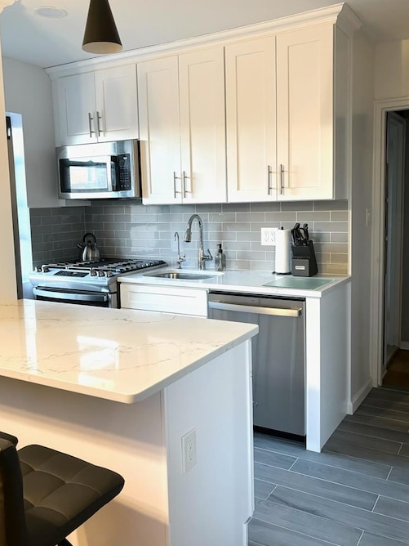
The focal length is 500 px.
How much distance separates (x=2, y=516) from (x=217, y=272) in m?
2.70

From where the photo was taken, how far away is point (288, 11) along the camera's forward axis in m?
2.87

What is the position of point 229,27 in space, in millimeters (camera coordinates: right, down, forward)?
(162, -1568, 3127)

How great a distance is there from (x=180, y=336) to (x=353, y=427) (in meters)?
1.90

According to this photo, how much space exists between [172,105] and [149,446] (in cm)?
260

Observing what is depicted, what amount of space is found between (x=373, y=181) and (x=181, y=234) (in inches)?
60.0

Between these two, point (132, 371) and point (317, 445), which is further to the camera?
point (317, 445)

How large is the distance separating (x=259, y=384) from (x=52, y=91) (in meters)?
2.85

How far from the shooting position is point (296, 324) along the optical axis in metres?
2.94

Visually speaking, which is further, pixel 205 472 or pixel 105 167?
pixel 105 167

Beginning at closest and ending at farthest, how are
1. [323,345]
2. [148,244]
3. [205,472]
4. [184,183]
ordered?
[205,472] → [323,345] → [184,183] → [148,244]

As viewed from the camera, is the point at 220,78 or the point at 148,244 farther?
the point at 148,244

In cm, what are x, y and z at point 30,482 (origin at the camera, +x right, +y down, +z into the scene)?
(-51, 61, 148)

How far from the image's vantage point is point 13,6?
2.62 meters

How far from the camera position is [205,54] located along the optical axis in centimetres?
334

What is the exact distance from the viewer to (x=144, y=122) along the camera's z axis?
3.67 metres

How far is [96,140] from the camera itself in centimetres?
390

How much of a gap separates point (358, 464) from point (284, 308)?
3.07 ft

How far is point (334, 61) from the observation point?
2924 mm

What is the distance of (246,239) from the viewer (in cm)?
377

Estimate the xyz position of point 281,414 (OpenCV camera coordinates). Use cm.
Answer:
(46, 86, 309)

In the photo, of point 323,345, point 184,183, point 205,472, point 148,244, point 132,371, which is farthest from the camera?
point 148,244

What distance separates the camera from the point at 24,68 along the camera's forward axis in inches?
149
